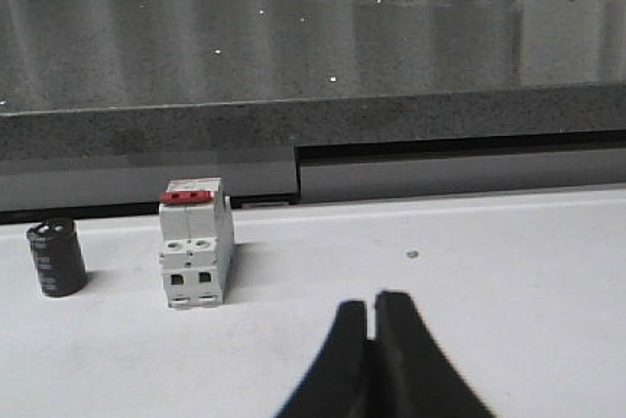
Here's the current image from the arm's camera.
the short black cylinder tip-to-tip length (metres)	0.05
